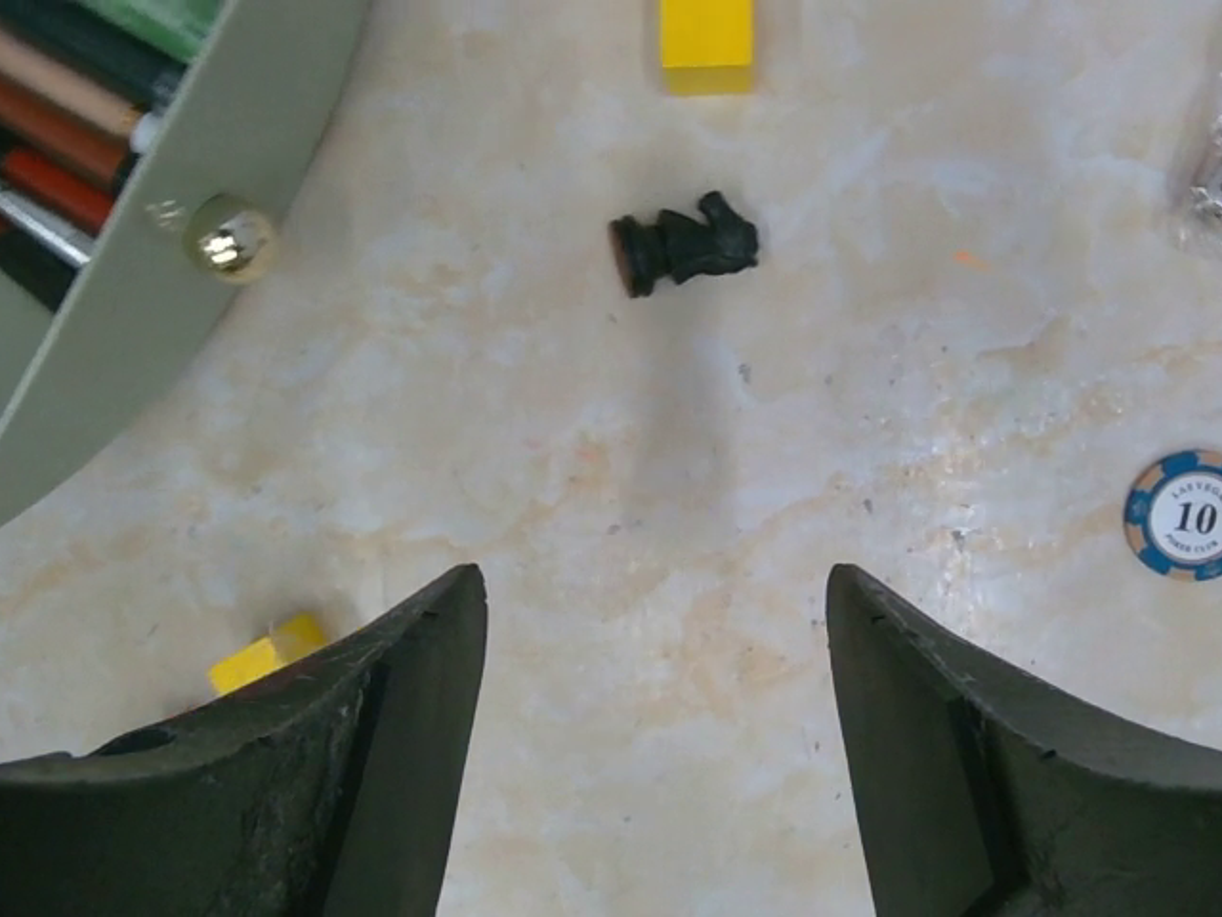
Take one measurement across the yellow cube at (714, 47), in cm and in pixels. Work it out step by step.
True size ≈ 2.5 cm
Edge pixels: (661, 47), (753, 47)
Size in the image = 753 - 661 = 92 px
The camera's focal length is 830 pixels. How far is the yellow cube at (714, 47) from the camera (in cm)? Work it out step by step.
Distance from the camera = focal length × true size / size in the image = 830 × 2.5 / 92 = 22.6 cm
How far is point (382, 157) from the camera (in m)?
0.256
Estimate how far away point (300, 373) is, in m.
0.267
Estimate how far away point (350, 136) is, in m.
0.256
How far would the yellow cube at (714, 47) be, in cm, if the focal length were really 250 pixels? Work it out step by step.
Distance from the camera = focal length × true size / size in the image = 250 × 2.5 / 92 = 6.8 cm
